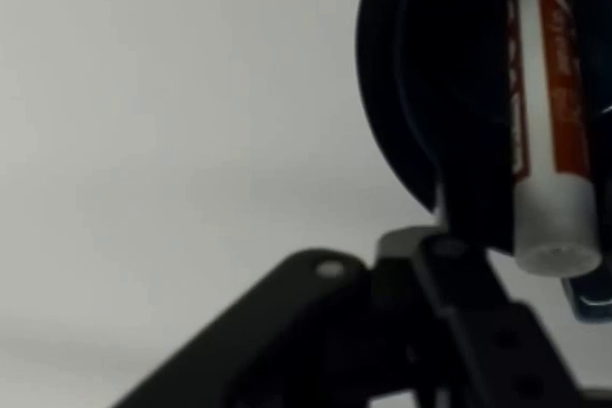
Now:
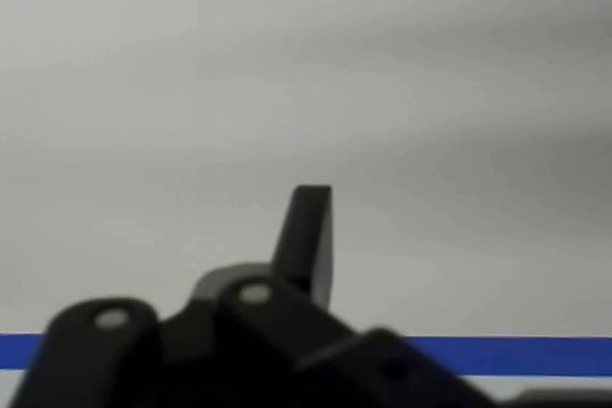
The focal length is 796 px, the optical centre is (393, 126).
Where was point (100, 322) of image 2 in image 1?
on the gripper
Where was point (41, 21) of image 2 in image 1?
out of view
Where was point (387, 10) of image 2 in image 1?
[84, 174]
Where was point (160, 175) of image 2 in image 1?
out of view
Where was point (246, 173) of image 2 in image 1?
out of view
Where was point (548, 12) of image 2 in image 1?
[250, 216]
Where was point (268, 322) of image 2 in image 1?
on the gripper
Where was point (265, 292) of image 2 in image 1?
on the gripper
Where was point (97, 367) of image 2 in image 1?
on the gripper
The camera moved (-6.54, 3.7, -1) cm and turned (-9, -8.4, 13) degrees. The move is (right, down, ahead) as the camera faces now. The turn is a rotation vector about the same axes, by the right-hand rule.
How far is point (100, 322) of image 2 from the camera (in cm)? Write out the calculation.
In image 1: it moves with the camera, so can't triangulate
Depth by eye ≈ 10.5 cm
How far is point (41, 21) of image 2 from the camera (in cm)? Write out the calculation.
In image 1: out of view, so can't triangulate
Depth by eye ≈ 33.3 cm
